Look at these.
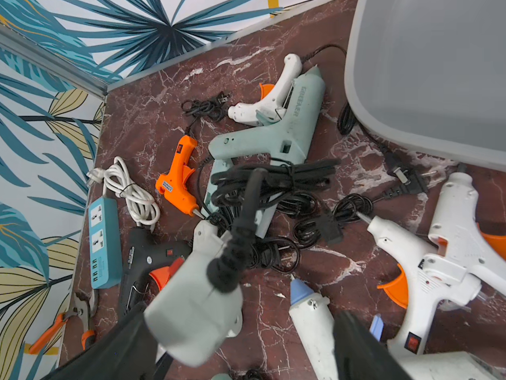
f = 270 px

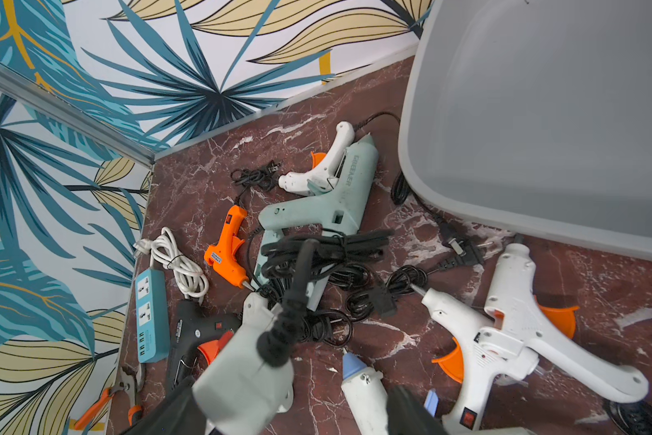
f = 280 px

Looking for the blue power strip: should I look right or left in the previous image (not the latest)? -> Left.
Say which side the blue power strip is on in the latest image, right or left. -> Left.
